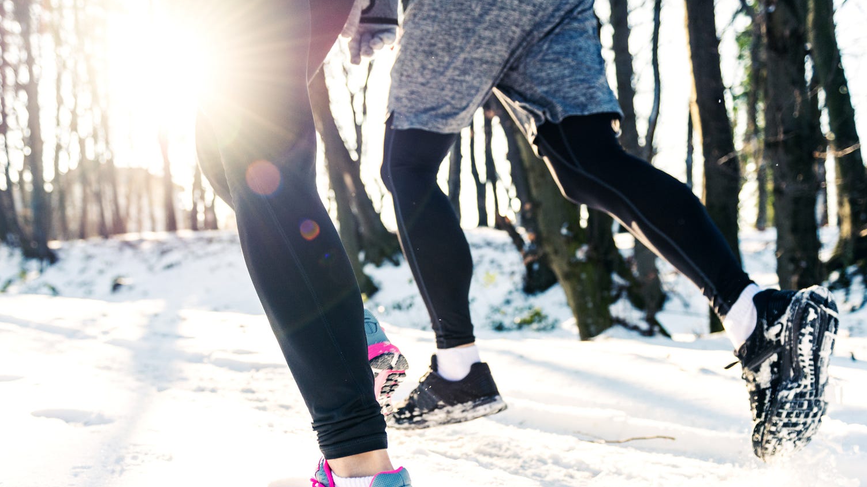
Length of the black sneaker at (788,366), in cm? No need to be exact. Approx. 29 cm
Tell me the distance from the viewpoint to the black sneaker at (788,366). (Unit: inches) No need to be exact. Approx. 54 in
